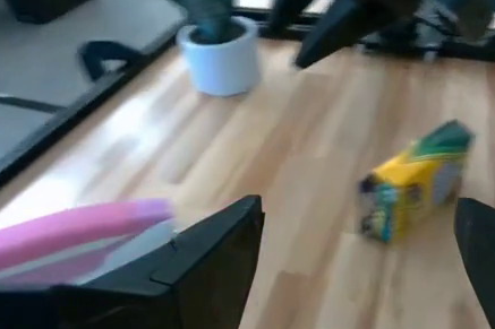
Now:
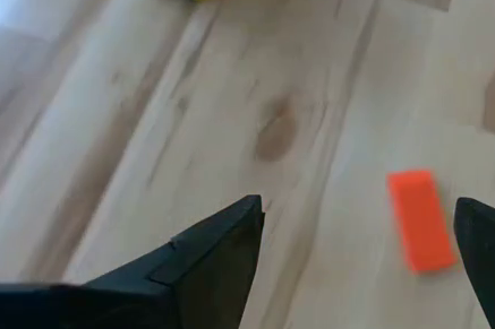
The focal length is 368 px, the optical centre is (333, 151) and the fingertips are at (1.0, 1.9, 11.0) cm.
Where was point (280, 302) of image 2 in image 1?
out of view
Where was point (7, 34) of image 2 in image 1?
[285, 275]
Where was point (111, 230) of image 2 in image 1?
out of view
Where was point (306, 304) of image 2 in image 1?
out of view
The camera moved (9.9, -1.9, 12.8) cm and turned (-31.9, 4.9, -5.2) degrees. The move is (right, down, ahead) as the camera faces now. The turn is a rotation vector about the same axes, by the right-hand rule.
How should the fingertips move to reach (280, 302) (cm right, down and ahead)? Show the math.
Match in image 1: out of view, so can't triangulate
Estimated depth ≈ 16.8 cm
Right of the camera = (x - centre x) * depth / focal length = (280 - 333) * 16.8 / 368 = -2.4 cm
Down from the camera = (y - centre y) * depth / focal length = (302 - 151) * 16.8 / 368 = 6.9 cm
From the fingertips = (right, down, depth) - fingertips = (-2.4, 6.9, 16.8) - (1.0, 1.9, 11.0) = (-3.4, 5.0, 5.8) cm
Between the fingers? no
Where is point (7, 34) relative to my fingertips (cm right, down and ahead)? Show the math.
Match in image 1: (285, 275)
Lens distortion: small
Without the rotation = (285, 275) rotated by (31.9, -4.9, 5.2) degrees = (252, 58)
Shift in x = 252 - 7 = 245 px
Pixels from centre = 252 - 333 = -81 px
Depth = (focal length * move right - pixels from centre * move ahead) / shift = (368 * 9.9 - (-81) * 12.8) / 245 = (3643.2 - (-1036.8)) / 245 = 4680 / 245 = 19.1 cm
Right of the camera ≈ -17.1 cm
Down from the camera ≈ -6.2 cm
From the fingertips = (right, down, depth) - fingertips = (-17.1, -6.2, 19.1) - (1.0, 1.9, 11.0) = (-18.1, -8.1, 8.1) cm
Between the fingers? no
